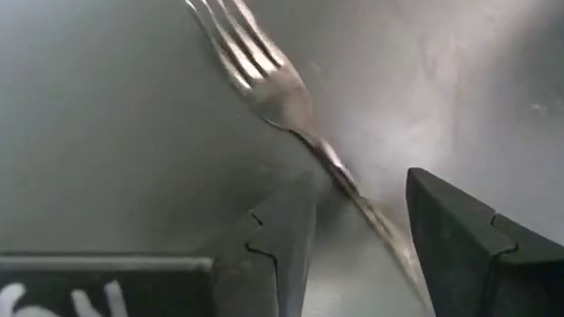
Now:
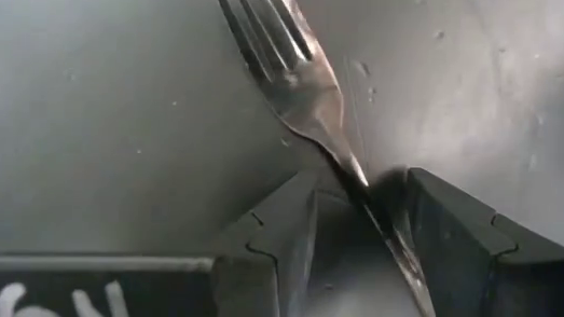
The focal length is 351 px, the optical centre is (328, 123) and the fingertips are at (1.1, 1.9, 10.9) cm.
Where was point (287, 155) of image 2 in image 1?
[270, 147]
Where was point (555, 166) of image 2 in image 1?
[482, 131]
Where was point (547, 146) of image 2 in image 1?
[474, 115]
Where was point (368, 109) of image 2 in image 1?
[328, 102]
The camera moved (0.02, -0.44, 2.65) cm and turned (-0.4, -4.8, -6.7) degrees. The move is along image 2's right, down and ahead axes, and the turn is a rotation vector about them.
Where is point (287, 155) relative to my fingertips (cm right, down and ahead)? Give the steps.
Match in image 1: (270, 147)
Lens distortion: small
Corrected for the turn = (270, 147) rotated by (0.4, 4.8, 6.7) degrees = (298, 139)
Disparity in y = 139 - 155 = -16 px
Pixels from centre = 139 - 123 = 16 px
Depth = (focal length * move down - pixels from centre * move ahead) / disparity = (351 * (-0.44) - 16 * 2.65) / (-16) = (-154.44 - 42.4) / (-16) = -196.84 / (-16) = 12.3 cm
Right of the camera = (x - centre x) * depth / focal length = (287 - 328) * 12.3 / 351 = -1.4 cm
Down from the camera = (y - centre y) * depth / focal length = (155 - 123) * 12.3 / 351 = 1.1 cm
Offset = (right, down, depth) - fingertips = (-1.4, 1.1, 12.3) - (1.1, 1.9, 10.9) = (-2.5, -0.8, 1.4) cm
If I closed now, would that point be between the fingertips? maybe
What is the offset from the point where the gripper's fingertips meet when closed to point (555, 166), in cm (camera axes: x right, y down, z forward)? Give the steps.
Match in image 1: (482, 131)
Lens distortion: small
Corrected for the turn = (482, 131) rotated by (0.4, 4.8, 6.7) degrees = (516, 149)
Disparity in x = 516 - 555 = -39 px
Pixels from centre = 516 - 328 = 188 px
Depth = (focal length * move right - pixels from centre * move ahead) / disparity = (351 * 0.02 - 188 * 2.65) / (-39) = (7.02 - 498.2) / (-39) = -491.18 / (-39) = 12.6 cm
Right of the camera = (x - centre x) * depth / focal length = (555 - 328) * 12.6 / 351 = 8.1 cm
Down from the camera = (y - centre y) * depth / focal length = (166 - 123) * 12.6 / 351 = 1.5 cm
Offset = (right, down, depth) - fingertips = (8.1, 1.5, 12.6) - (1.1, 1.9, 10.9) = (7.0, -0.4, 1.7) cm
If I closed now, would that point be between the fingertips? no
